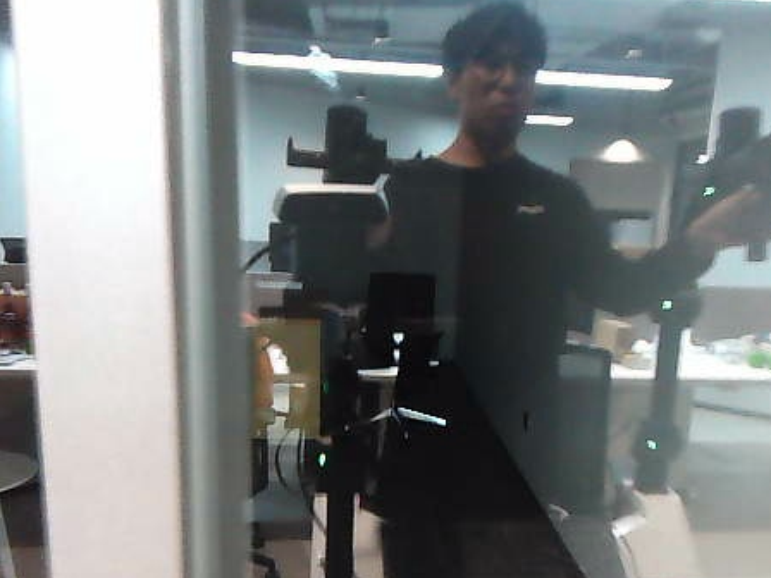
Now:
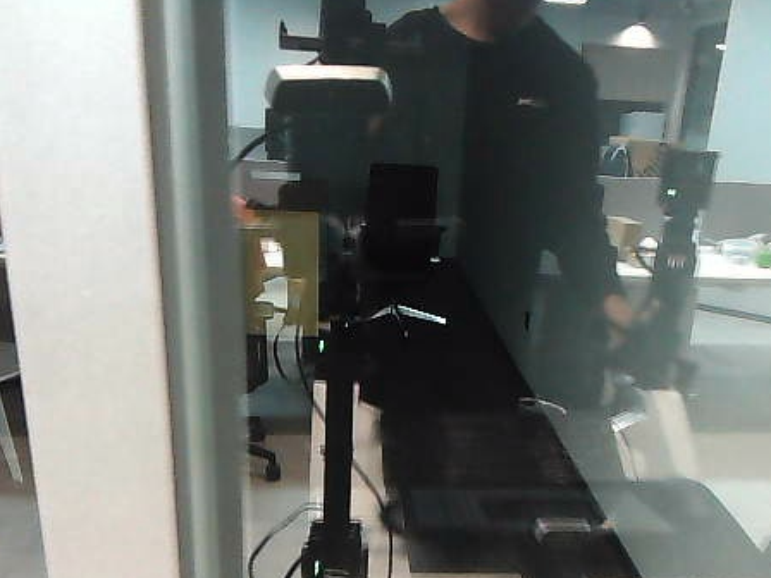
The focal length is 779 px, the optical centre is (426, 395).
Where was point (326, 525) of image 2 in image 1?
out of view
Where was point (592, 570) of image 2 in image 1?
out of view
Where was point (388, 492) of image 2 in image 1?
out of view
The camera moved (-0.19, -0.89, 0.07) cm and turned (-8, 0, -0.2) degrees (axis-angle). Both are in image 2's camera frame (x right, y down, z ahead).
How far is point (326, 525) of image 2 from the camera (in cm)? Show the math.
Match in image 1: out of view, so can't triangulate
Estimated depth ≈ 95.8 cm
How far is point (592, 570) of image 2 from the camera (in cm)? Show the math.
Match in image 1: out of view, so can't triangulate
Estimated depth ≈ 116.9 cm
